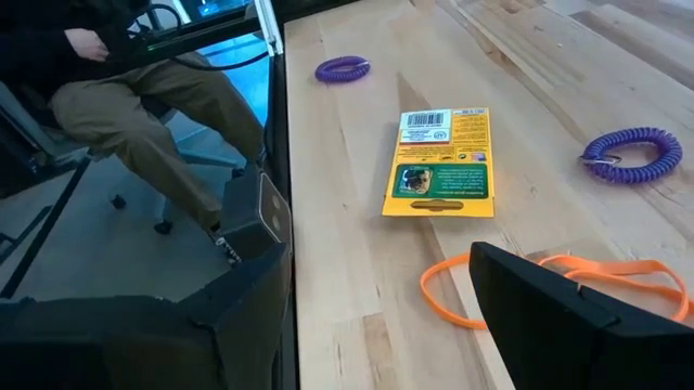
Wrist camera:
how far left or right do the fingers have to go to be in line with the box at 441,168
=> 0.051 meters to the right.
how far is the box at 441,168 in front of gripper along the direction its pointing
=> Approximately 0.144 meters.
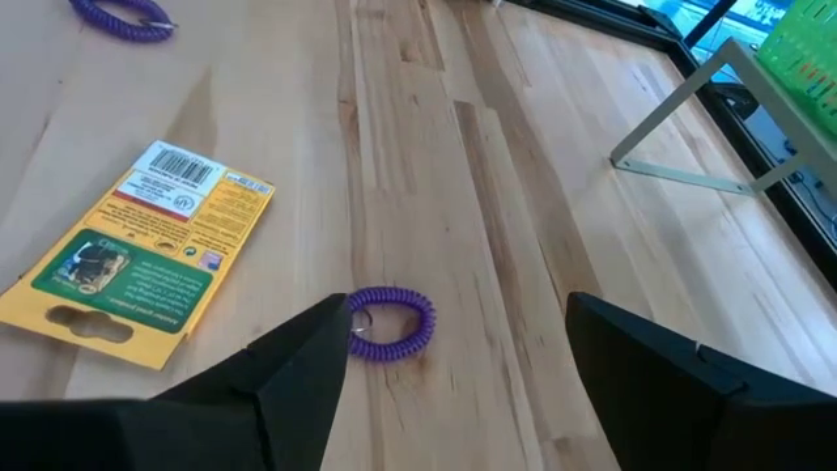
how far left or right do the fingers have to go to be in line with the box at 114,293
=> 0.151 meters to the left.
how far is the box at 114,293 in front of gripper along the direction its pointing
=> Approximately 0.069 meters.
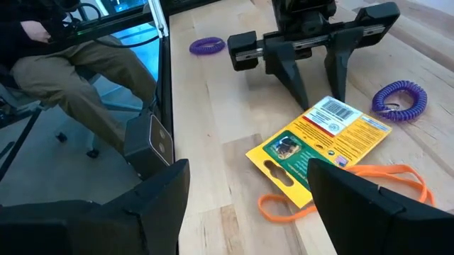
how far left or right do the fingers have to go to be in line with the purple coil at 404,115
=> 0.154 meters to the right.
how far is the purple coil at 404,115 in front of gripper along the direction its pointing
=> Approximately 0.110 meters.
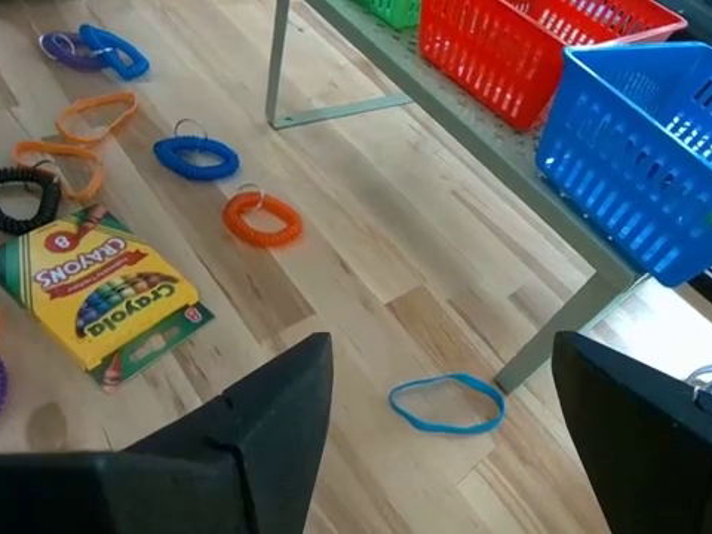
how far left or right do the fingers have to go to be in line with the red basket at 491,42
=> 0.035 meters to the right.
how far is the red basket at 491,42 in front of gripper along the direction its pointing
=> Approximately 0.185 meters.
